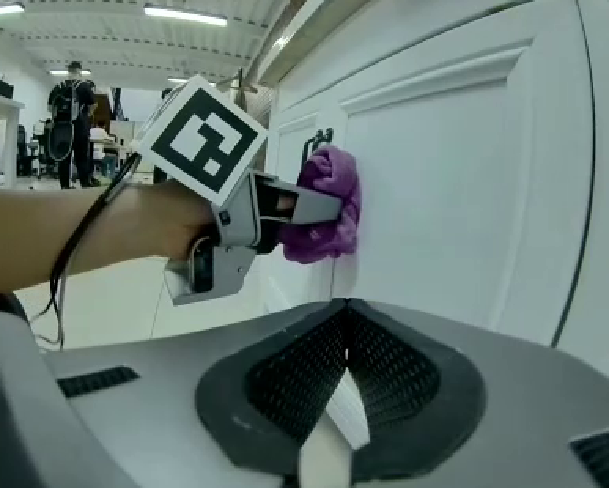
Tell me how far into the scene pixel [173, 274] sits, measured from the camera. It's 8.4 inches away.
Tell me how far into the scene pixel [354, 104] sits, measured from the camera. It's 9.1 inches away.
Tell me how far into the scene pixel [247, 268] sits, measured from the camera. It's 8.4 inches away.
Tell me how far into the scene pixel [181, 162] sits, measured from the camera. It's 5.5 inches away.
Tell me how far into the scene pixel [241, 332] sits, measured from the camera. It's 3.5 inches away.
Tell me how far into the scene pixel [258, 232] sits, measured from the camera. It's 7.0 inches away.
